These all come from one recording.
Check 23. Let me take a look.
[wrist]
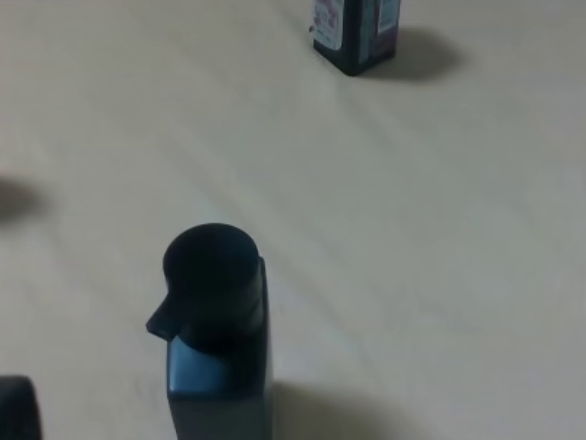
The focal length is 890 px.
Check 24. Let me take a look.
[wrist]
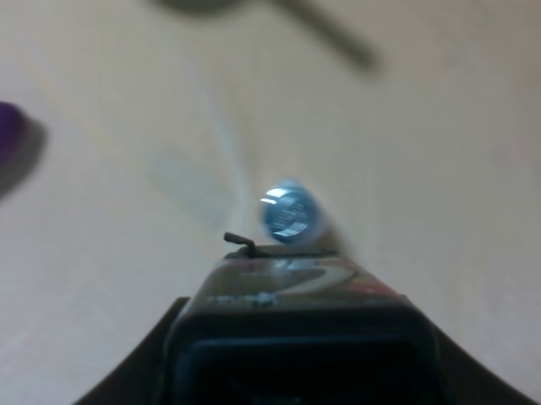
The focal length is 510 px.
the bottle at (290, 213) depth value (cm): 28
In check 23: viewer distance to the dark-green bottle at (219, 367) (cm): 32
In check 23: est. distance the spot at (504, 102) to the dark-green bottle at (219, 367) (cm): 31
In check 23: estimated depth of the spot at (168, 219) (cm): 49
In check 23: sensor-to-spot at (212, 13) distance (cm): 60
